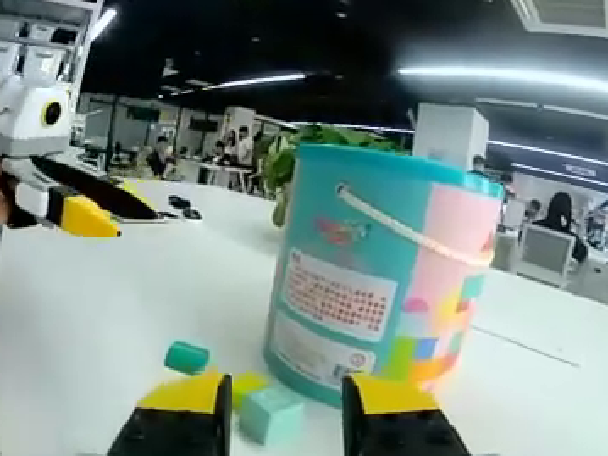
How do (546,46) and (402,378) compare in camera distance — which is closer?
(402,378)

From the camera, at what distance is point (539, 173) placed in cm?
542.4

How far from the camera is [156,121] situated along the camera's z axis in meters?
5.797

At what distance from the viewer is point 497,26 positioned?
2579 millimetres

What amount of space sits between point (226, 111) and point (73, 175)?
20.251ft

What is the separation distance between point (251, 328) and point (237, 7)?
4.101 meters

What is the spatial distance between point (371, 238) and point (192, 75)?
649.3 centimetres

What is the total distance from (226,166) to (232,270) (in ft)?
18.995

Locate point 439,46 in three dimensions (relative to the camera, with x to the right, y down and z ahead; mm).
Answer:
(1574, -2016, 3436)

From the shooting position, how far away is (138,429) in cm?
6.9

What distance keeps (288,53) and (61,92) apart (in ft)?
16.410

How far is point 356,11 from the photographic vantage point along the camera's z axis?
10.288 ft

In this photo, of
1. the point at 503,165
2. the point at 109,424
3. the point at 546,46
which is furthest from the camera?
the point at 503,165

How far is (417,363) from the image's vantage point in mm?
257

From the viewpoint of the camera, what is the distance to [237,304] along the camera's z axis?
44.3cm

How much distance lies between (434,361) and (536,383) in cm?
20.1

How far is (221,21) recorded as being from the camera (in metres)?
3.860

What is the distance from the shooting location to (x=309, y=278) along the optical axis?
10.93 inches

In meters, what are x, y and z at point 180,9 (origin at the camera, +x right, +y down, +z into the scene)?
(-1.472, -2.699, 3.580)

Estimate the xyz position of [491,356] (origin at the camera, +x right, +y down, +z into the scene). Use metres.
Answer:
(0.251, 0.170, 0.402)

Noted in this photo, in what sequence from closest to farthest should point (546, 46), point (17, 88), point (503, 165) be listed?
point (17, 88) → point (546, 46) → point (503, 165)

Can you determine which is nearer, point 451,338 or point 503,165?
point 451,338

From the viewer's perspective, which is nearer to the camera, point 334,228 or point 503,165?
point 334,228
